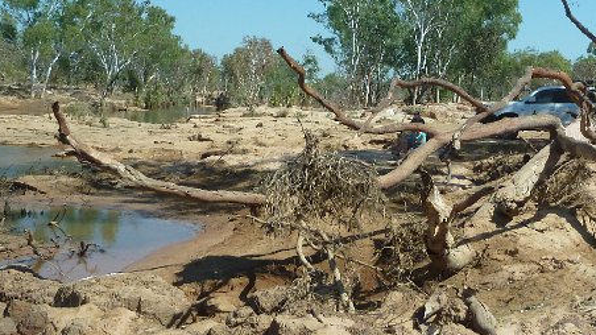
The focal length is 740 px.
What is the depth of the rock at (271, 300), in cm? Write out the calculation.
Endpoints: (248, 305), (290, 296)
Physical span ~ 38.3 cm
Span in the image = sqrt((290 - 248)**2 + (305 - 296)**2) = 43 px
Depth = focal length * physical span / span in the image = 740 * 38.3 / 43 = 659.1 cm
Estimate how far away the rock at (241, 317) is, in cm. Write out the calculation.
Endpoints: (225, 321), (255, 312)
Physical span ~ 27.4 cm
Span in the image = sqrt((255 - 225)**2 + (321 - 312)**2) = 31 px
Depth = focal length * physical span / span in the image = 740 * 27.4 / 31 = 654.1 cm
